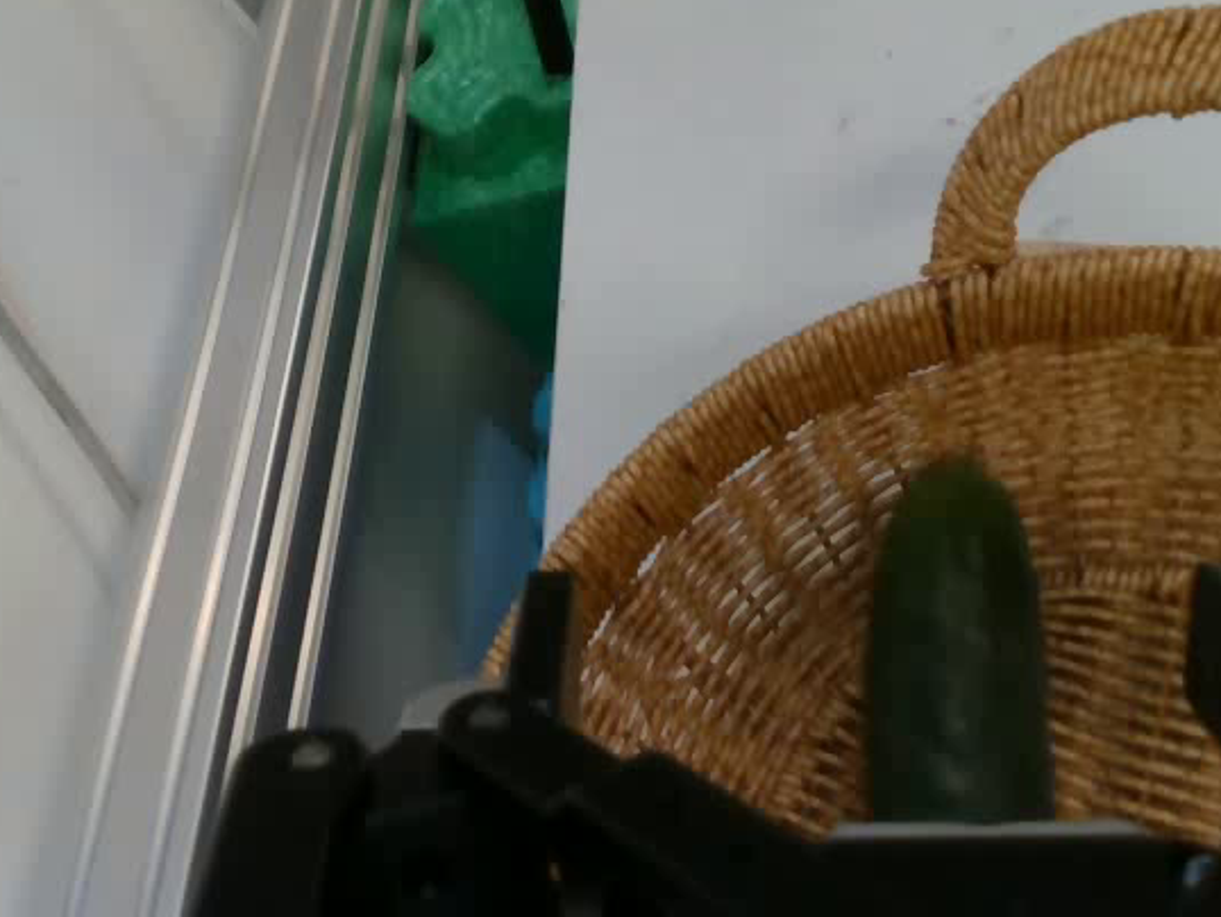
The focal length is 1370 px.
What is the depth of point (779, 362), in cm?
31.1
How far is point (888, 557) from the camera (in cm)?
31.0
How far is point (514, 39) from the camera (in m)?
0.636
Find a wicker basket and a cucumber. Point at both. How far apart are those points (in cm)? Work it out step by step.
Wicker basket: pixel (1151, 393), depth ≈ 30.5 cm
Cucumber: pixel (961, 752), depth ≈ 27.7 cm
Gap in the image plane ≈ 8.7 cm
Depth gap = 30.5 − 27.7 = 2.8 cm
Total distance = √(gap in the image plane² + depth gap²) = √(8.7² + 2.8²) = 9.1 cm
